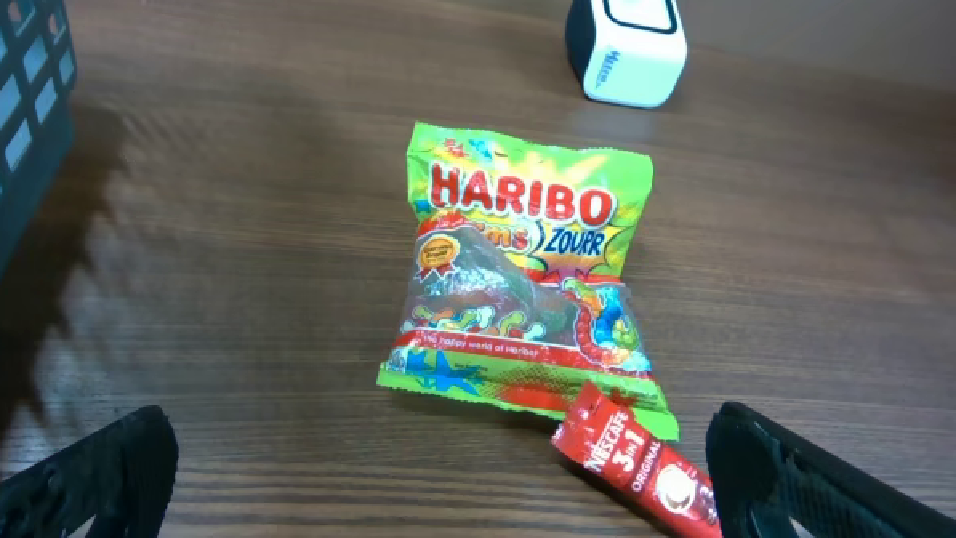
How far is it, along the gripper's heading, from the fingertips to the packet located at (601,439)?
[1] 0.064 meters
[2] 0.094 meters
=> 2
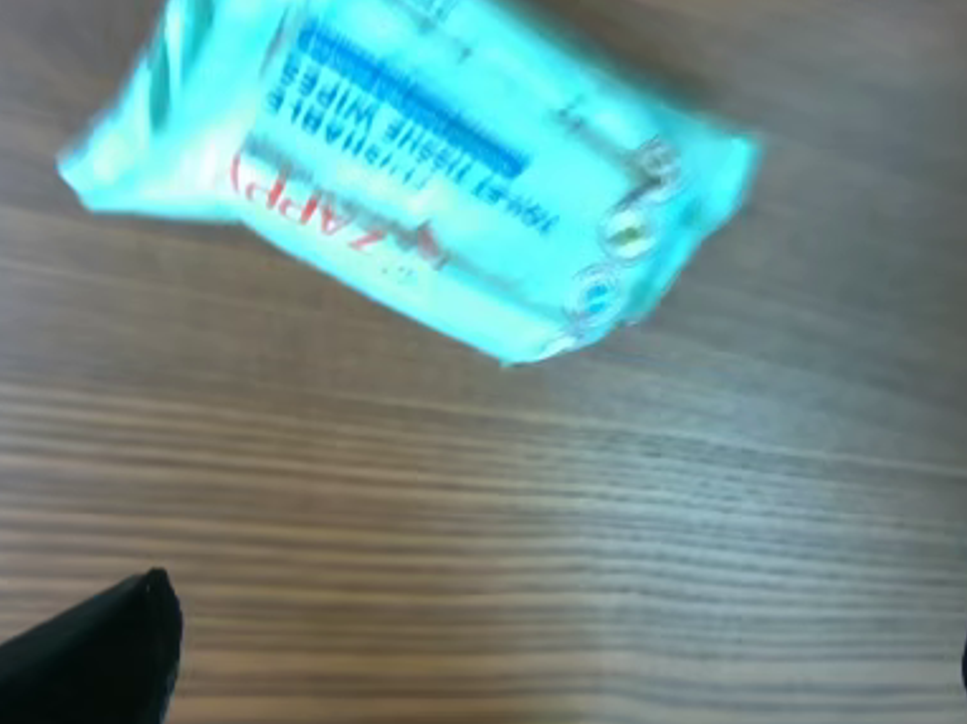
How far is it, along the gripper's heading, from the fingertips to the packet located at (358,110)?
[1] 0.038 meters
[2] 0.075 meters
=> 2
